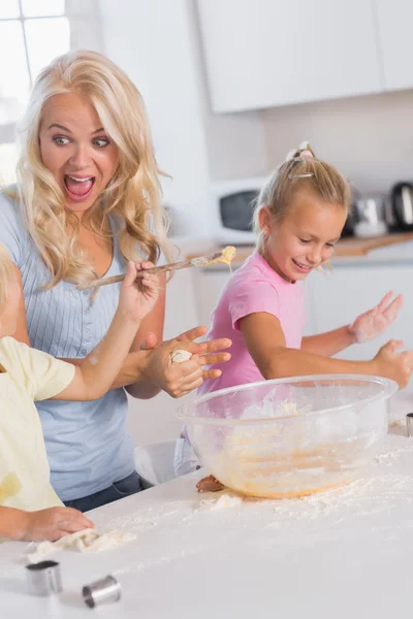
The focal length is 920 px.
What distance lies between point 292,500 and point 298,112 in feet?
10.1

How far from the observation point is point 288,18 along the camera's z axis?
3658mm

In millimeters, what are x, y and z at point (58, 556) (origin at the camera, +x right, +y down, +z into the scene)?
(-193, 321, 1191)

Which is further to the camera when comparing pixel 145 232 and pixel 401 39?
pixel 401 39

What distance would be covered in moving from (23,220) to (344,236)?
2246mm

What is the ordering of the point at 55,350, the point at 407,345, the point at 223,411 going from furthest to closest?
the point at 407,345
the point at 55,350
the point at 223,411

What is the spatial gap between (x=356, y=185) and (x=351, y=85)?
0.54 meters

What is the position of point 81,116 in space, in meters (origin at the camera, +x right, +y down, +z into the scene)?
(-0.23, -0.36, 1.69)

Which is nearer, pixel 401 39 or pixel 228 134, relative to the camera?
pixel 401 39

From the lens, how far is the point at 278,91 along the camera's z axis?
381cm

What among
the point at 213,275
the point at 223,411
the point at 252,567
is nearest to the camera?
the point at 252,567

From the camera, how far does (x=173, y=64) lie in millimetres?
4004

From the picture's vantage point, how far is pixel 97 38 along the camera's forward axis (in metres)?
4.20

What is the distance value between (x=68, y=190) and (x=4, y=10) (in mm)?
2514

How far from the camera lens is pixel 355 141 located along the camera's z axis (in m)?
3.98

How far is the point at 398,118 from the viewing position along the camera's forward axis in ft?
12.6

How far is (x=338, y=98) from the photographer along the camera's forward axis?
3.93m

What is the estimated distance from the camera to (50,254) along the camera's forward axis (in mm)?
1716

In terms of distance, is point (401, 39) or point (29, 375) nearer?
point (29, 375)

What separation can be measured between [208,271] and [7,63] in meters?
1.26

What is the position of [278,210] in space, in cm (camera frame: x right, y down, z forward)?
(15, -20, 189)

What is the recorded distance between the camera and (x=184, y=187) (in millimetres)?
4152

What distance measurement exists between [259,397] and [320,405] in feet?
0.33
